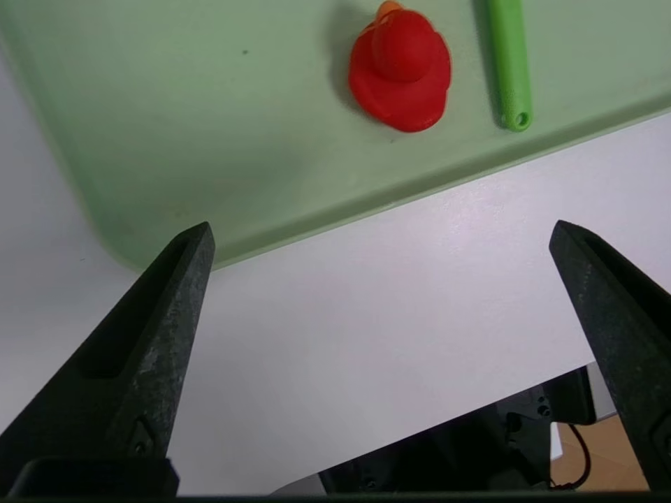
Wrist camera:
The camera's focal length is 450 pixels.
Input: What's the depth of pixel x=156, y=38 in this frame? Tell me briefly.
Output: In this image, the depth of pixel x=156, y=38 is roughly 195 millimeters.
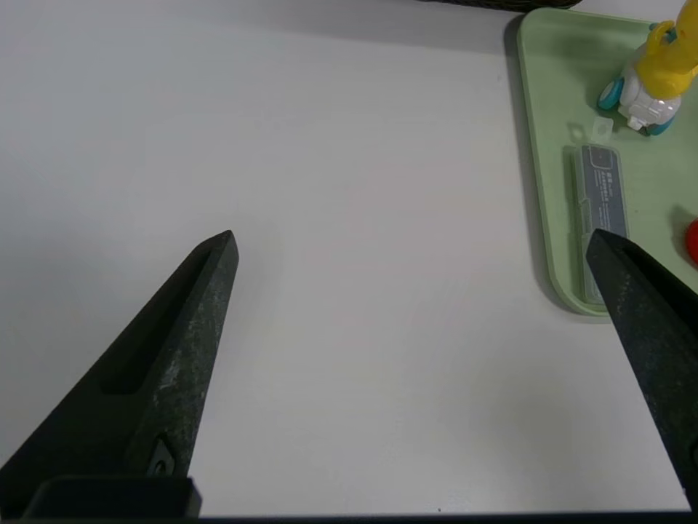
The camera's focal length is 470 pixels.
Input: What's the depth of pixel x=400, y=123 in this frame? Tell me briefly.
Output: In this image, the depth of pixel x=400, y=123 is roughly 355 millimeters.
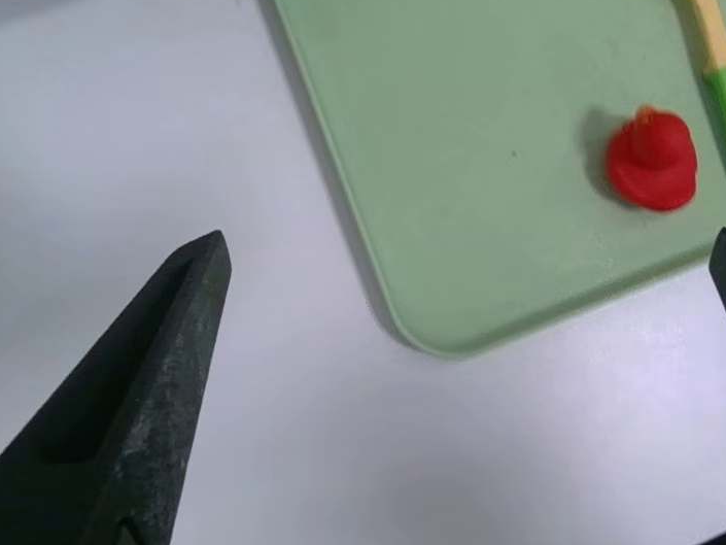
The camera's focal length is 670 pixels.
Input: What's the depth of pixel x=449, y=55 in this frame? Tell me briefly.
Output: In this image, the depth of pixel x=449, y=55 is roughly 333 millimeters.
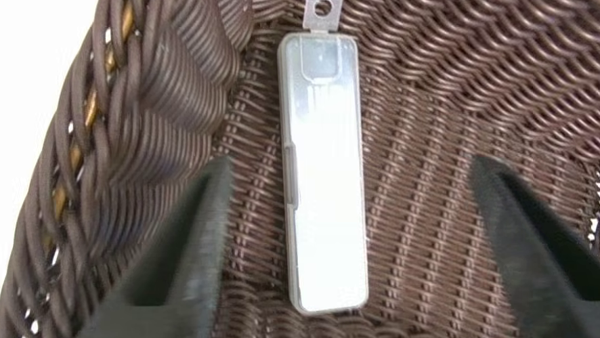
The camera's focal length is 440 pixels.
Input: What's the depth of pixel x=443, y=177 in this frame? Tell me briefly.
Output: In this image, the depth of pixel x=443, y=177 is roughly 239 millimeters.
